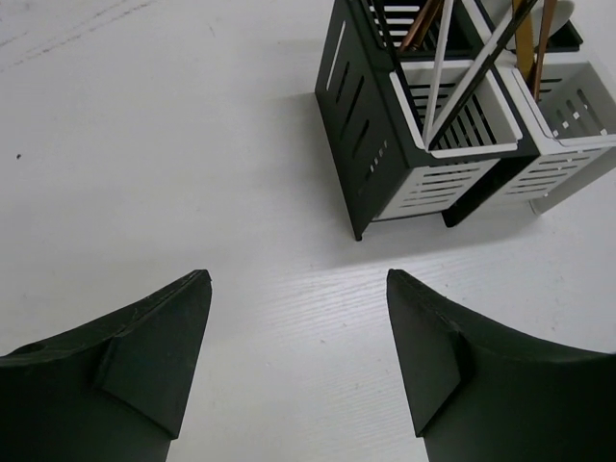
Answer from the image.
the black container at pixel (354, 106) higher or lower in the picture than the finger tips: Higher.
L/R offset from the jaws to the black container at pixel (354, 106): 4.4 centimetres right.
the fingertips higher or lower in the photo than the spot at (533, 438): Higher.
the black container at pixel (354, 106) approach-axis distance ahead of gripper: 20.4 centimetres.
